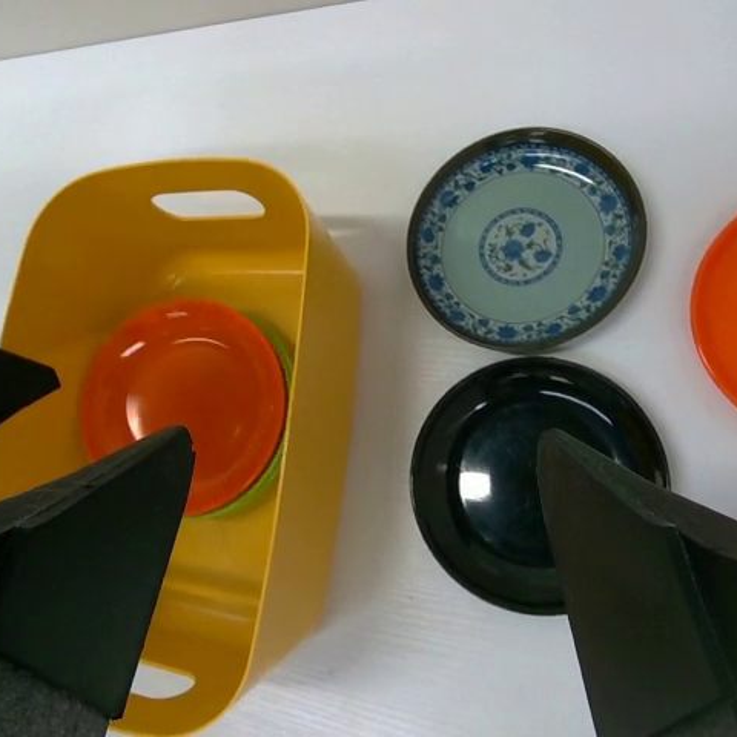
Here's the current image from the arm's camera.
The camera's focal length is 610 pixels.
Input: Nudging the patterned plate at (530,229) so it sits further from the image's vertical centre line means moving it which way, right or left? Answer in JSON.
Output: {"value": "right"}
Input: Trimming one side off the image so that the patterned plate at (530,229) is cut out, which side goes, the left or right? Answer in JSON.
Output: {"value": "right"}
